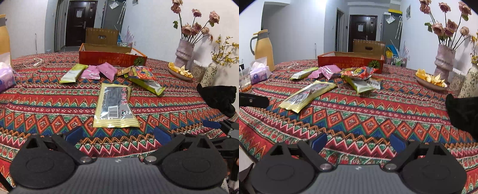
Tell me the distance between the camera and the green packet at (x=149, y=86). Report lengths in cm. Format: JSON Answer: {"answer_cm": 35.3}
distance from camera to the red cardboard box at (x=112, y=60)? Report lengths in cm. Format: JSON Answer: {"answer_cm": 47.9}
How much farther from the camera is point (x=142, y=46) than the orange-red bag at (x=142, y=73)? Report lengths in cm. Format: JSON Answer: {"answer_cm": 124.5}
How far is point (x=160, y=105) from where the picture was taken? Report lengths in cm. Format: JSON Answer: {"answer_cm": 31.2}
Please estimate how far the red cardboard box at (x=112, y=60) lies from the green-white packet at (x=73, y=73). Report lengths in cm. Format: JSON Answer: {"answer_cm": 20.2}
Depth of the green-white packet at (x=73, y=73) from the viewer? Report lengths in cm. Format: JSON Answer: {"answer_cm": 34.6}
I'd like to know which is nearer the camera: point (x=138, y=50) or point (x=90, y=87). Format: JSON Answer: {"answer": "point (x=90, y=87)"}
